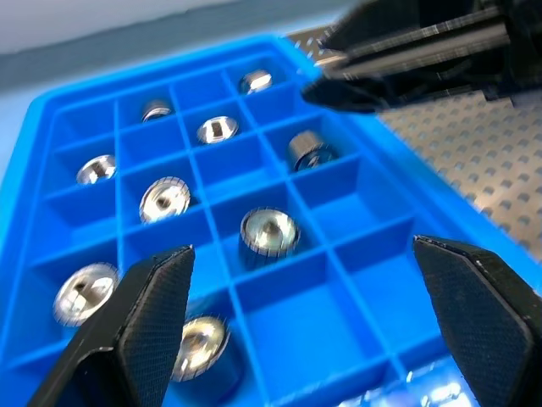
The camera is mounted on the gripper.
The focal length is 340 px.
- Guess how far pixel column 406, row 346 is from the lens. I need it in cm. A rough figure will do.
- 13cm from the camera.
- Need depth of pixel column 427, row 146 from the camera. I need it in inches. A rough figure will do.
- Estimated at 11in.
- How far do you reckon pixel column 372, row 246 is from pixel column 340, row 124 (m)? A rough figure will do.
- Approximately 0.09m.
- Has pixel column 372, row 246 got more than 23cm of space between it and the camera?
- No.
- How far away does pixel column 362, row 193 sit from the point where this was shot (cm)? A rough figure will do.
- Estimated at 22cm.
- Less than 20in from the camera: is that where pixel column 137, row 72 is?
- Yes.
